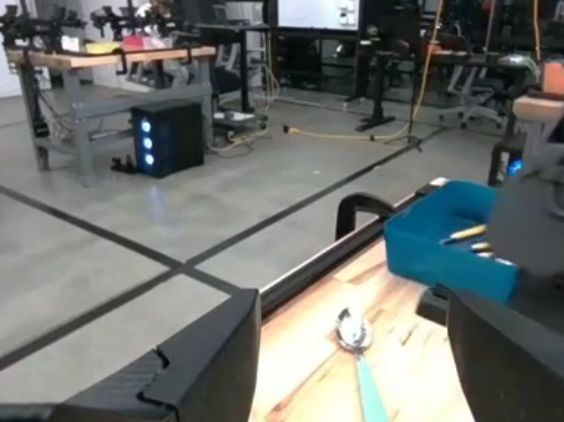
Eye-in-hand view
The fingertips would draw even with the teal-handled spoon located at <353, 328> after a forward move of thirty-five centimetres.
